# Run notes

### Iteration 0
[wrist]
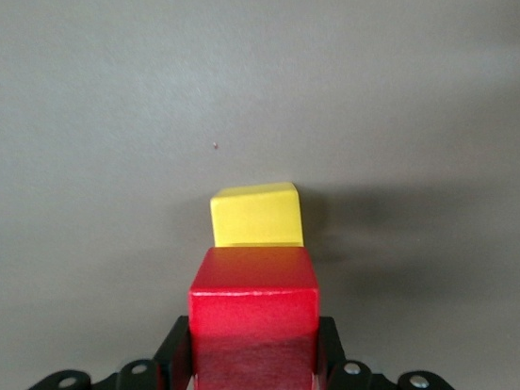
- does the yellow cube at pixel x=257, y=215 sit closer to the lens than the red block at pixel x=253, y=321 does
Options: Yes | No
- No

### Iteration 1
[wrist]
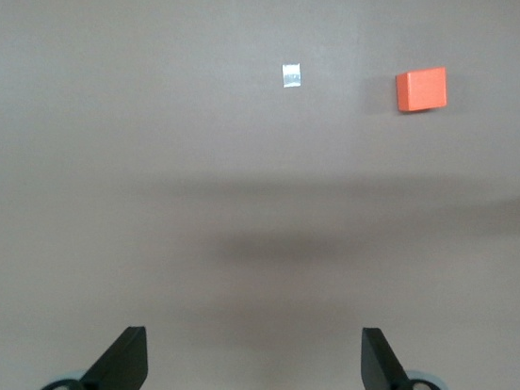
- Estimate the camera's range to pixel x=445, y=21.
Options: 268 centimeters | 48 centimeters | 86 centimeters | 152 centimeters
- 48 centimeters
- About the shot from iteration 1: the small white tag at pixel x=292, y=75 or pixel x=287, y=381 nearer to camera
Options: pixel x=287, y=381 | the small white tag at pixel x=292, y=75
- the small white tag at pixel x=292, y=75
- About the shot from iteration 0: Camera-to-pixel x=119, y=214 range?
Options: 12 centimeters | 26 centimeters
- 26 centimeters
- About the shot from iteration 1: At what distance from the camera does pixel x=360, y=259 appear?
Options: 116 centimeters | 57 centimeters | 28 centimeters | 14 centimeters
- 57 centimeters
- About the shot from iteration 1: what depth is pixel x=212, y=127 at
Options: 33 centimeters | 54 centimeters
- 54 centimeters
